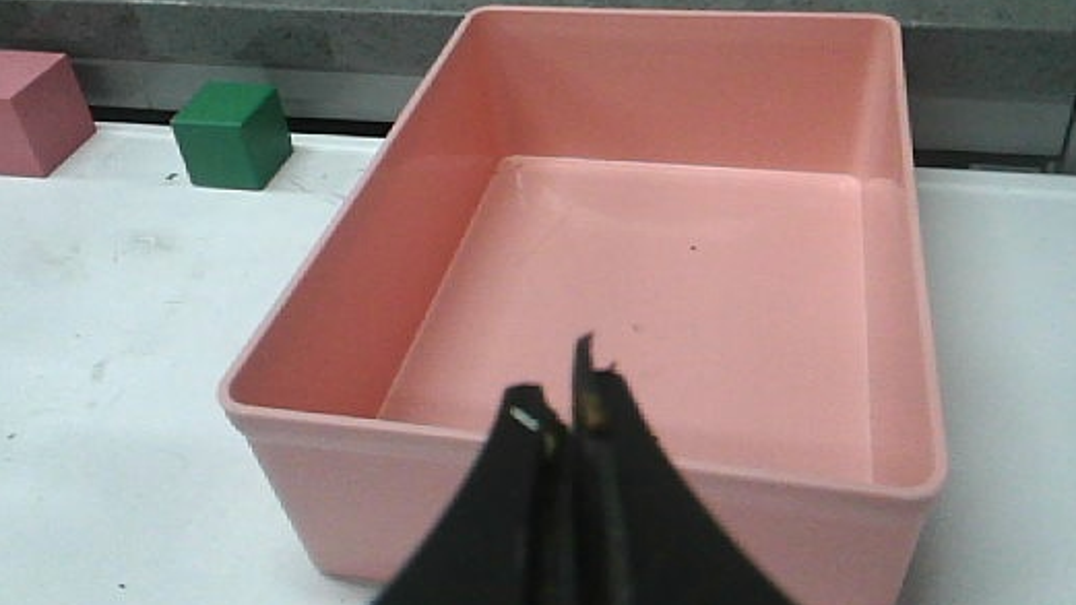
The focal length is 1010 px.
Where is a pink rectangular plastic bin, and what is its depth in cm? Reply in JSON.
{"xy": [682, 184], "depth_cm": 59.9}
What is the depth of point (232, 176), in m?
0.634
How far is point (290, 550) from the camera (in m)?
0.417
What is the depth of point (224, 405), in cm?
34.5
